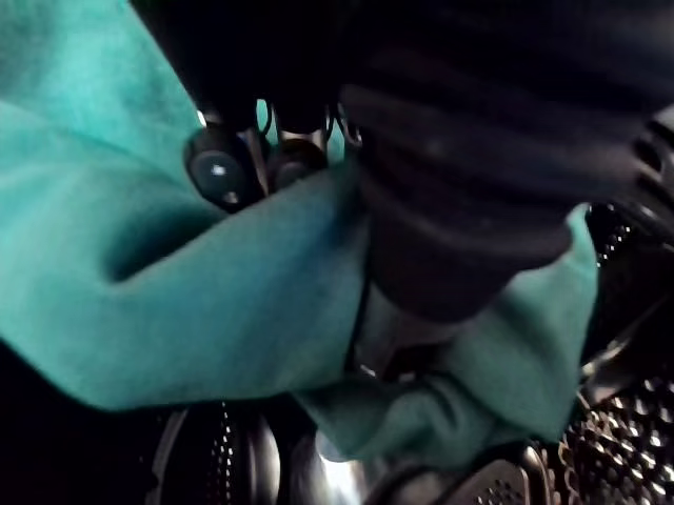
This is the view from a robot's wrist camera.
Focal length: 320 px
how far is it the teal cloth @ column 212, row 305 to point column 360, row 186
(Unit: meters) Straight line: 0.037 meters.
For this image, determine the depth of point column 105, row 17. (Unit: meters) Depth: 0.106 meters.
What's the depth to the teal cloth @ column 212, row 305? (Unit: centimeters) Maybe 6.2 centimeters.
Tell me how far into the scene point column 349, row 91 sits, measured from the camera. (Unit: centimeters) About 4.9 centimeters.
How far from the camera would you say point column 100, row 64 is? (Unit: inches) Its depth is about 4.3 inches.
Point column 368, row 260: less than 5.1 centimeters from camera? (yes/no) no
